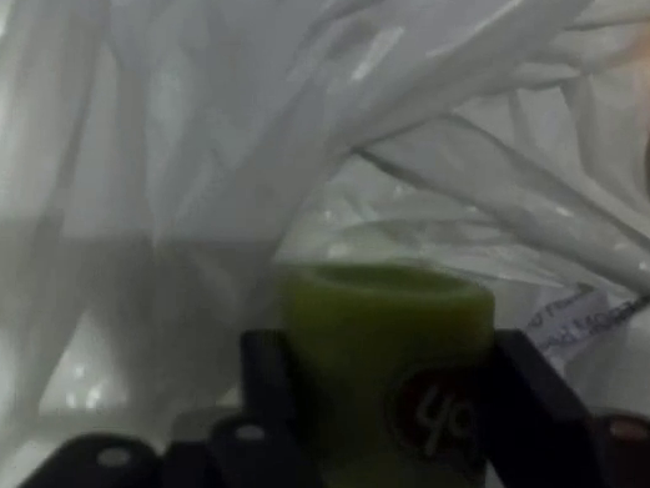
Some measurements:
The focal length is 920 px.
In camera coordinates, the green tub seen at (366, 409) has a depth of 146 mm.
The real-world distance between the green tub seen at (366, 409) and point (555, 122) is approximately 69 mm.
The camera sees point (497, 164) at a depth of 175 mm.
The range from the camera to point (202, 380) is 175 mm.
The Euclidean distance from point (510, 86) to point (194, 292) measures 69 mm.
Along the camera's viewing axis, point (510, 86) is 173 mm out.
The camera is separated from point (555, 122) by 179 mm.
